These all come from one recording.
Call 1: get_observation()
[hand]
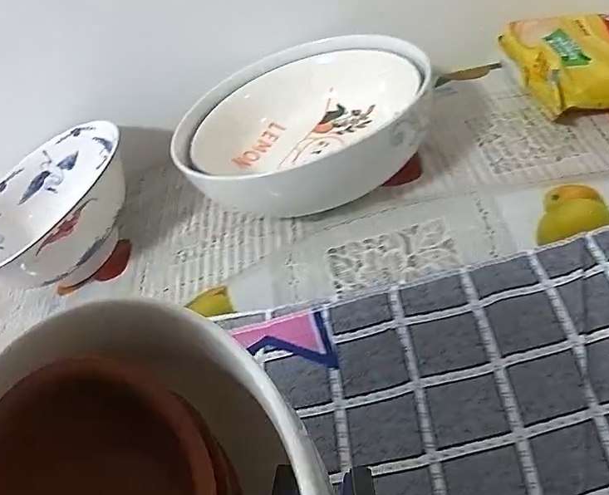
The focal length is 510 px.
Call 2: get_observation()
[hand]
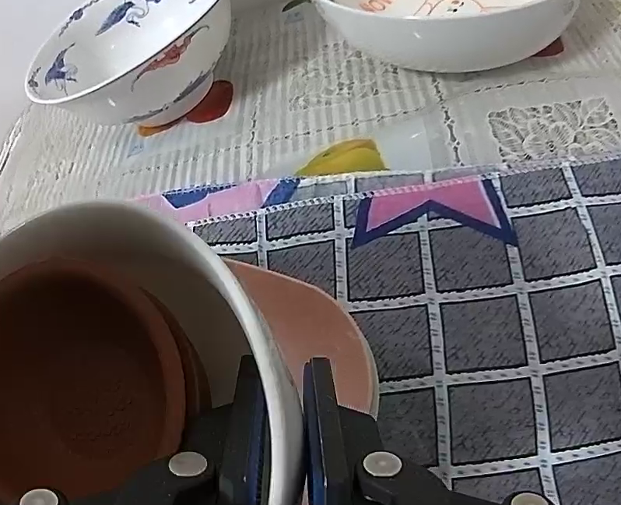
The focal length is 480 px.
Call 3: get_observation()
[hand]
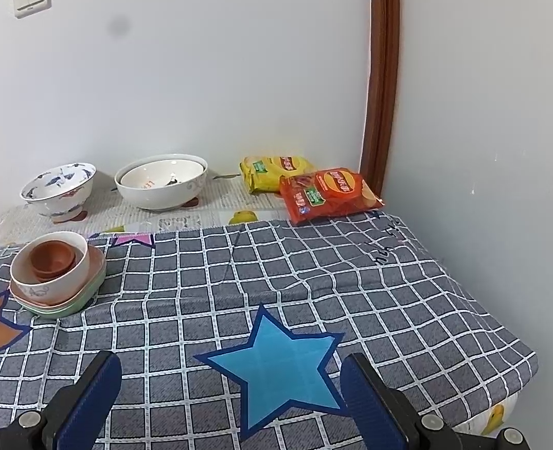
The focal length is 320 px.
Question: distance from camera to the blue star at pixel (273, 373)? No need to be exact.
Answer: 317 mm

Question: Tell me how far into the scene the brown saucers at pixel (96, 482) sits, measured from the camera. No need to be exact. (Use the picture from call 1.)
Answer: 113 mm

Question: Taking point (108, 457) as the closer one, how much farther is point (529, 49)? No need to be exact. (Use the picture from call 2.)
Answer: 135 mm

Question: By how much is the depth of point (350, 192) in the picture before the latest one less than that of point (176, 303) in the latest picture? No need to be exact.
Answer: 118 mm

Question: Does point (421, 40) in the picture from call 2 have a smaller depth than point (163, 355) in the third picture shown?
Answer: yep

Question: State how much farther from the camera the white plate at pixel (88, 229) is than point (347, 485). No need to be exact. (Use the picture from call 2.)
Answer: 43 mm

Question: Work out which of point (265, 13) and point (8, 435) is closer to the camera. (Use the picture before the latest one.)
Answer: point (8, 435)

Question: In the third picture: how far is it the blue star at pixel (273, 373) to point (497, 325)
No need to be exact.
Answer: 396 mm

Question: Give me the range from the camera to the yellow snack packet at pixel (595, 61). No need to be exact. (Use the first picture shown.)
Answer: 328 mm

